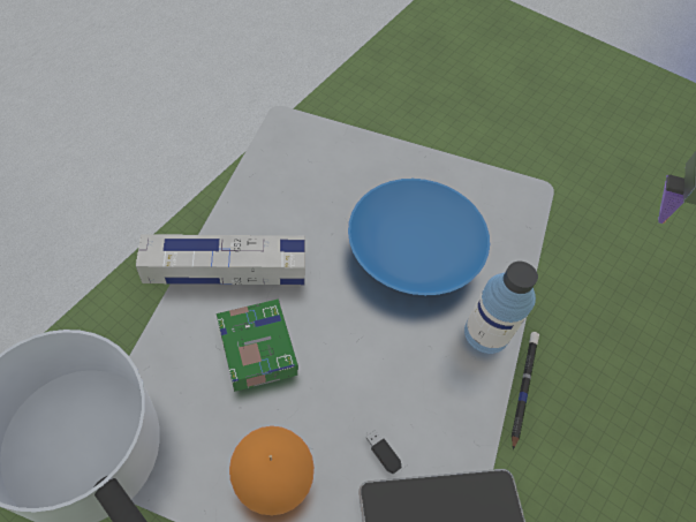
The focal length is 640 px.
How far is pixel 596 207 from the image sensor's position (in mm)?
860

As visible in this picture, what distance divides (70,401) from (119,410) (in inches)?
2.13

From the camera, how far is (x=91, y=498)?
0.539 metres

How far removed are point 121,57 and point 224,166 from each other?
2.089 ft

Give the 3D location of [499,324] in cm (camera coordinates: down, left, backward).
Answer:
(6.5, -15.6, -67.6)

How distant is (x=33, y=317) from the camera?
64.73 inches

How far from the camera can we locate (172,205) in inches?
73.69

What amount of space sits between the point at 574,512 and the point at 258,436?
1.059 ft

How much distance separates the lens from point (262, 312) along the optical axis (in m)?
0.706

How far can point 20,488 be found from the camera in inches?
24.02

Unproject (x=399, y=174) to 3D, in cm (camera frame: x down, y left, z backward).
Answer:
(-11.6, -6.8, -86.6)

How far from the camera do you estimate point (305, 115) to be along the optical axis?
91.1cm

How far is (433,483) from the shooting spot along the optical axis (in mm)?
646

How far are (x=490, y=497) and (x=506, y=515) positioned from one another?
0.070ft

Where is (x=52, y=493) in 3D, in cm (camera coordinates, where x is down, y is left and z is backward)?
(23.1, 29.3, -61.0)

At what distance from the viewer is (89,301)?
0.729 meters

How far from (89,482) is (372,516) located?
0.283m
